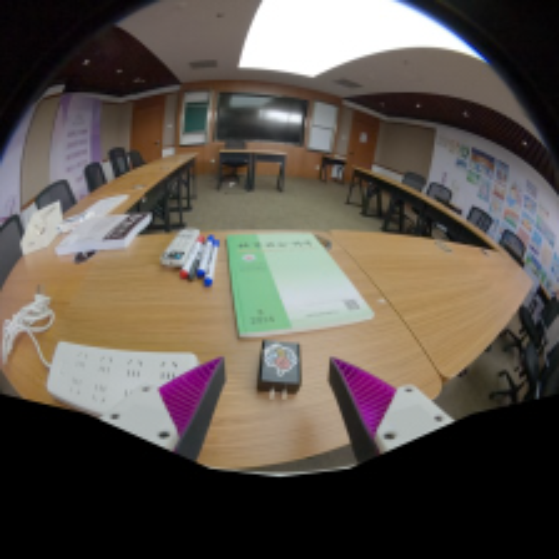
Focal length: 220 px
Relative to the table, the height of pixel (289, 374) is 3.1 centimetres.
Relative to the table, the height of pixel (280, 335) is 0.0 centimetres.
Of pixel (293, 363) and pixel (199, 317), pixel (293, 363) is higher.
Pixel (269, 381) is 2.9 centimetres above the table.
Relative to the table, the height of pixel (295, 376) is 3.0 centimetres.
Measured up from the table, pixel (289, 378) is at 3.0 centimetres.
